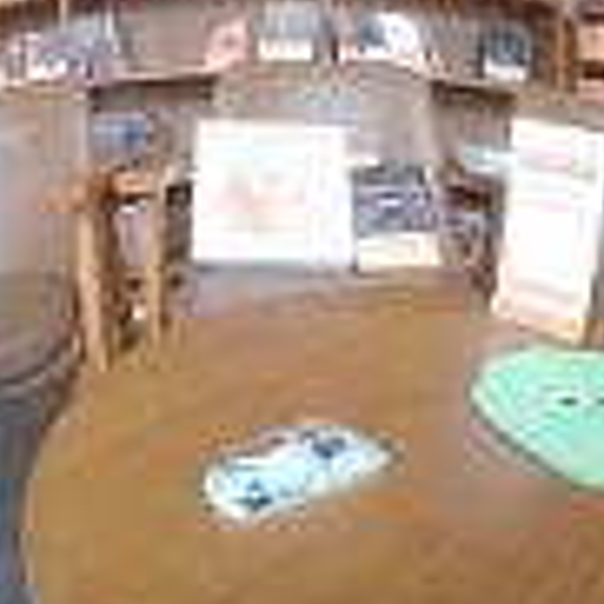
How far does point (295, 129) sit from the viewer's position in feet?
3.647

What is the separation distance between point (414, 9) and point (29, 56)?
4.765ft

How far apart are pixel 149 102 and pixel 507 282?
6.241ft

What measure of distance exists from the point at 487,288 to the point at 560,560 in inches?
42.69

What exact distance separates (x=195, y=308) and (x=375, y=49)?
1.435m

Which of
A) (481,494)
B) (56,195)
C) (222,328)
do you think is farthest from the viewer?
(56,195)

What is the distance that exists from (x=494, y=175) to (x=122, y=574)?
81.7 centimetres

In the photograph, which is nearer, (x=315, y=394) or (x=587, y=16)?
(x=315, y=394)

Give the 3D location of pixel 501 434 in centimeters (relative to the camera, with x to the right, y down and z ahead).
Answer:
(14.9, 9.2, 40.5)

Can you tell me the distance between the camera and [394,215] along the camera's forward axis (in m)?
1.093

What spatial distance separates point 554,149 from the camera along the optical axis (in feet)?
1.778

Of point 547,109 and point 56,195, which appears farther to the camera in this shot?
point 547,109

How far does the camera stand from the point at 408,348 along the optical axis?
533mm

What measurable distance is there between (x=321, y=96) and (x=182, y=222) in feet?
4.089

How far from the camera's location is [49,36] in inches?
71.19

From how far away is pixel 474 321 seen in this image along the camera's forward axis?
60.2 cm

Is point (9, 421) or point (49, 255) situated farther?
point (9, 421)

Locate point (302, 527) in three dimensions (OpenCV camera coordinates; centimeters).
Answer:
(0.1, 12.6, 31.0)

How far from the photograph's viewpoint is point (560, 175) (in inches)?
21.53

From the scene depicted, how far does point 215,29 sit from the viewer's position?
2.059 meters

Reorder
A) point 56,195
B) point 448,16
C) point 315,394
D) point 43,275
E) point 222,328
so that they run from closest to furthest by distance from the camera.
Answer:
1. point 315,394
2. point 222,328
3. point 56,195
4. point 43,275
5. point 448,16

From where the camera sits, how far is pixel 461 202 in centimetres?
233.8

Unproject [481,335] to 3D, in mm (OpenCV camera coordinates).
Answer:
(181, 28, 569)
